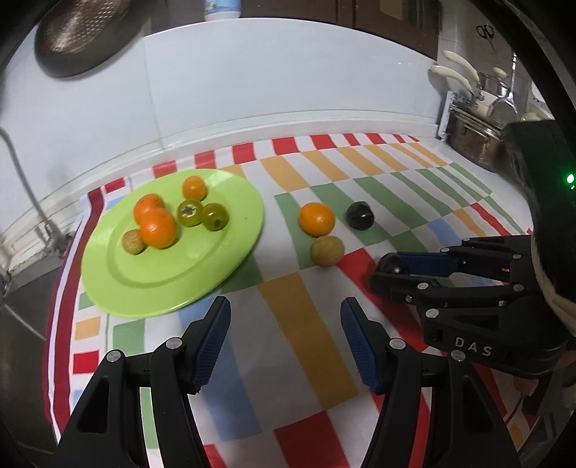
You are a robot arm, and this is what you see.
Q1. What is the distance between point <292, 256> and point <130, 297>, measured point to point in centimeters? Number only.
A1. 14.9

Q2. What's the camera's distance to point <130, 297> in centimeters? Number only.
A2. 14.9

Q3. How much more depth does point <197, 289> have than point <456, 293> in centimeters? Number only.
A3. 6.2

